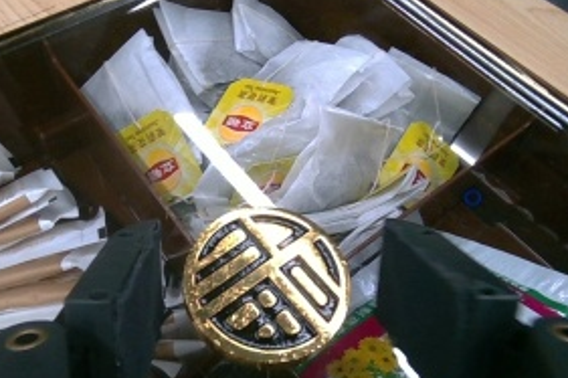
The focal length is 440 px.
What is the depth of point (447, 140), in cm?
17.1
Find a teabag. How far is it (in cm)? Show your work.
Position in the image: (265, 33)
Edges: (233, 5), (278, 52)
Size in the image = √((278 - 233)² + (52 - 5)²) = 65 px
Physical size ≈ 2.8 cm
Distance = focal length × physical size / size in the image = 440 × 2.8 / 65 = 19.0 cm
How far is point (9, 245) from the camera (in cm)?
13.7
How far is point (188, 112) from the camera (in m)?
0.16
